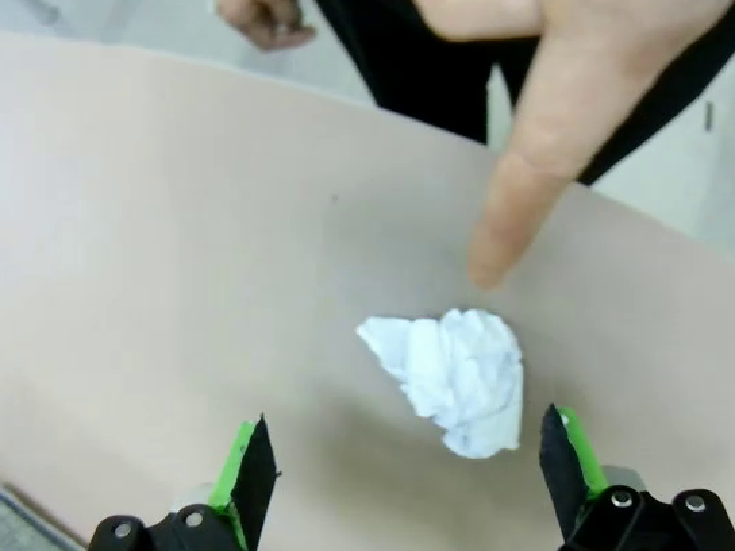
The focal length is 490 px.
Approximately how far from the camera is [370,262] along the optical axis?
0.694 feet

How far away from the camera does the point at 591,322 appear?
191 millimetres

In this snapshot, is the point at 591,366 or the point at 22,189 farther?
the point at 22,189

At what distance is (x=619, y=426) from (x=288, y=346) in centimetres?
14.7

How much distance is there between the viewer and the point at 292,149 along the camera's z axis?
0.225m

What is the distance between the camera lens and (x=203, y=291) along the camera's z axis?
225 millimetres

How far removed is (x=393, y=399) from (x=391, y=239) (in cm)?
6.7

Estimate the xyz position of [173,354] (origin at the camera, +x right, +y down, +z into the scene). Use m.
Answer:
(-0.093, 0.037, 0.224)

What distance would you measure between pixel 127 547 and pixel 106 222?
0.669ft

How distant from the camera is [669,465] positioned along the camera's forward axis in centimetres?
17.6

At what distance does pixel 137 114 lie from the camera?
0.811 ft

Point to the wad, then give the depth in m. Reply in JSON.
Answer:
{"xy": [451, 380], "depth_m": 0.170}

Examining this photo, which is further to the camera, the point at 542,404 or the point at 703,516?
the point at 542,404

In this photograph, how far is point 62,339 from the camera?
0.239m

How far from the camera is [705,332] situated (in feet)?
0.591

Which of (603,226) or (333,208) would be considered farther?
(333,208)

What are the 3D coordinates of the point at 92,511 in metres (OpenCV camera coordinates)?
(-0.154, 0.129, 0.224)

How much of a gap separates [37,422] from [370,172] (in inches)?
9.33
